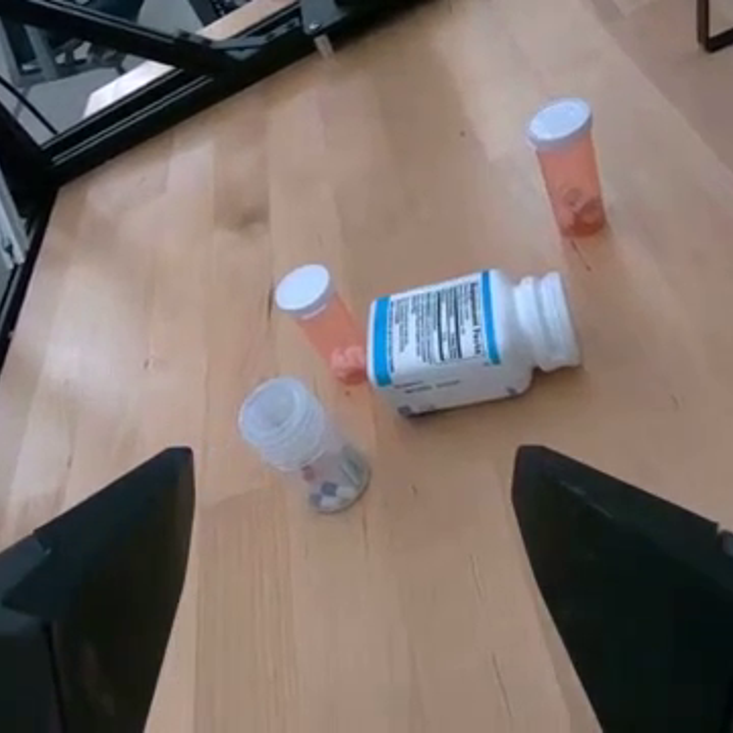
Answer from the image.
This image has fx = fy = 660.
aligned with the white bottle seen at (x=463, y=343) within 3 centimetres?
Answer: No
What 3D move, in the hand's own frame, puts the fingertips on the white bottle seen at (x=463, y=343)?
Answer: Right by 5.2 centimetres; down by 2.8 centimetres; forward by 15.5 centimetres
